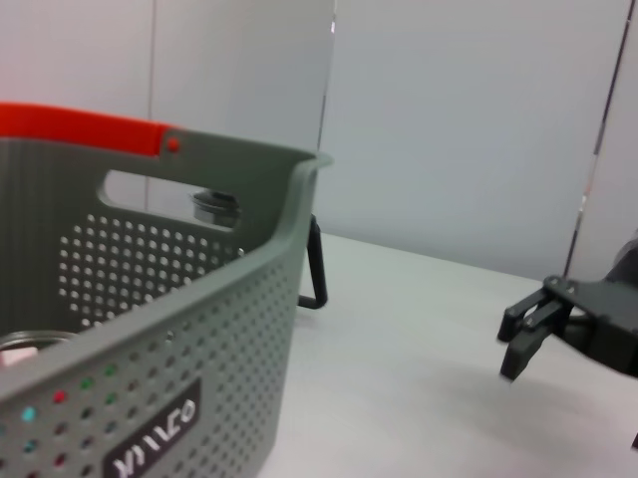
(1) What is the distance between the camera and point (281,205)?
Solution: About 381 millimetres.
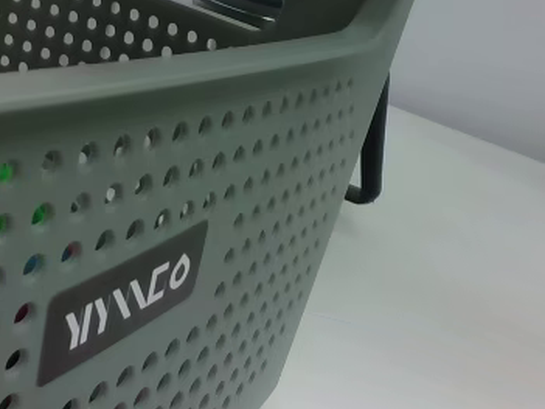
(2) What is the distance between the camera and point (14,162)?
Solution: About 154 millimetres.
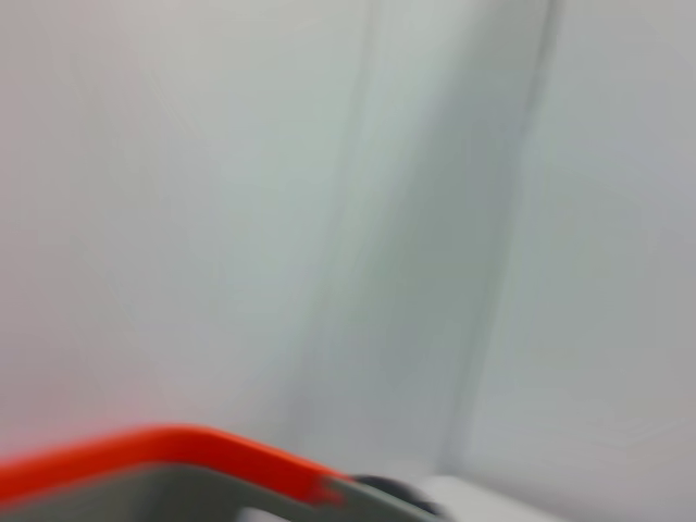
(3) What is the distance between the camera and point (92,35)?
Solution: About 347 millimetres.
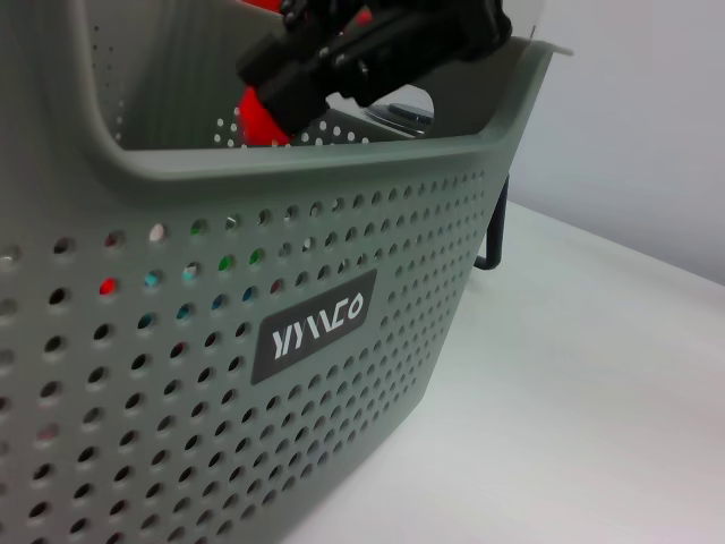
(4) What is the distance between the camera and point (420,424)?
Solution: About 361 millimetres.
